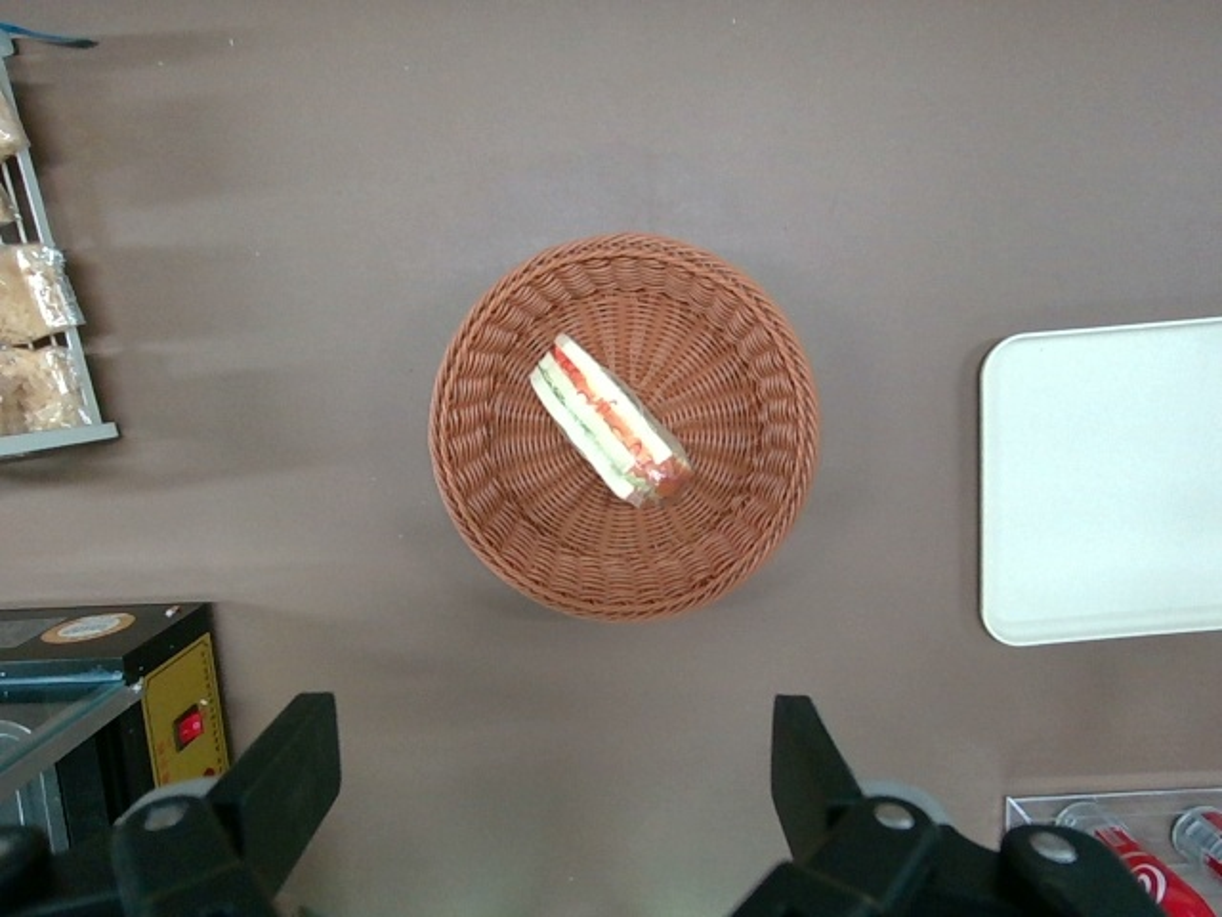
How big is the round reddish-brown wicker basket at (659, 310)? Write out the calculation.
True size ~ 29.1 cm
Edge pixels: (430, 427), (818, 427)
Apparent size = 818 - 430 = 388 px
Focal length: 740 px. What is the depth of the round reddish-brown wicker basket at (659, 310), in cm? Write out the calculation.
Distance = focal length * true size / apparent size = 740 * 29.1 / 388 = 55.5 cm
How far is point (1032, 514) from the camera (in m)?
0.619
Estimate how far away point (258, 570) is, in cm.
63.5
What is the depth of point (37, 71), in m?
0.570
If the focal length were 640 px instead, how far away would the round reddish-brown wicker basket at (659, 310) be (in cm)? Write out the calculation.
Distance = focal length * true size / apparent size = 640 * 29.1 / 388 = 48.0 cm
